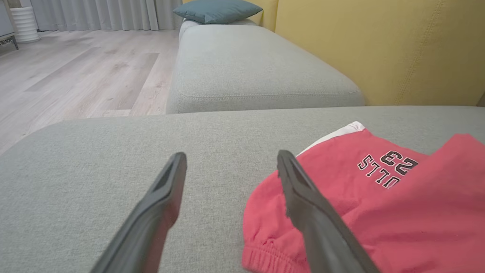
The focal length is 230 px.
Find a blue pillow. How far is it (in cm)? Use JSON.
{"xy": [216, 9], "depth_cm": 152.6}
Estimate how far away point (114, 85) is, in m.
1.518
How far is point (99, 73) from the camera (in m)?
1.719
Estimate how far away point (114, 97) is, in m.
1.365
